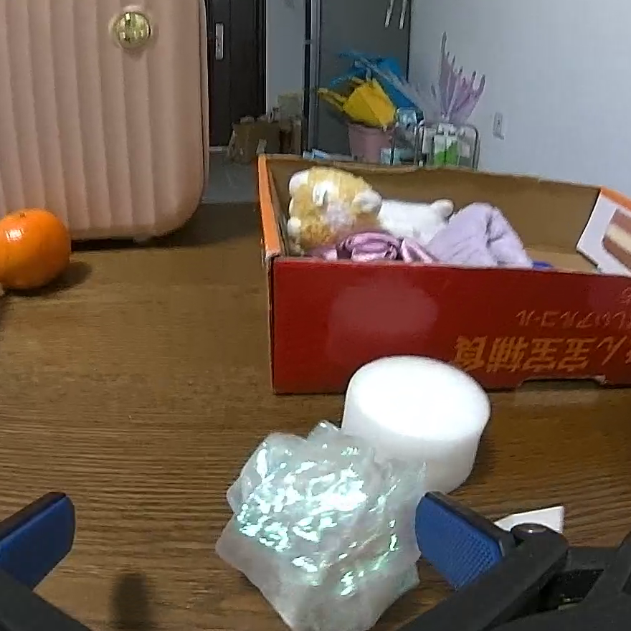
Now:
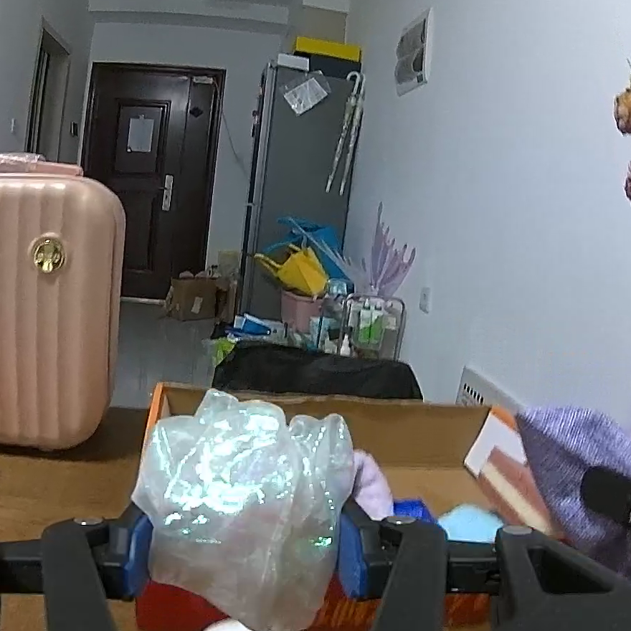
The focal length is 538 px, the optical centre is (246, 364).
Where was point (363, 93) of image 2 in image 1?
out of view
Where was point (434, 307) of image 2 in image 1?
[508, 133]
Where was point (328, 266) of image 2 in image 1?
[395, 96]
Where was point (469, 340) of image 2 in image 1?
[548, 164]
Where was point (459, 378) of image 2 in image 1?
hidden
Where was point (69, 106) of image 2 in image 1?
out of view
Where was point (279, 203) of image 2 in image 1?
[338, 39]
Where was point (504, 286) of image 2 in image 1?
[581, 109]
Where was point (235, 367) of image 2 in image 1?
hidden
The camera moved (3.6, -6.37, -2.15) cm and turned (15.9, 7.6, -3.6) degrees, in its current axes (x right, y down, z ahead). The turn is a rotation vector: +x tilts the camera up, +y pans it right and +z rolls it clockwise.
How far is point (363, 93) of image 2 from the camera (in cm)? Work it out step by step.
Same point in image 1: out of view, so can't triangulate
Depth by eye ≈ 265.8 cm
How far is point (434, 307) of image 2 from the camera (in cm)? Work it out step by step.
Same point in image 1: (508, 133)
Lens distortion: too large to triangulate
Depth by eye ≈ 178.0 cm
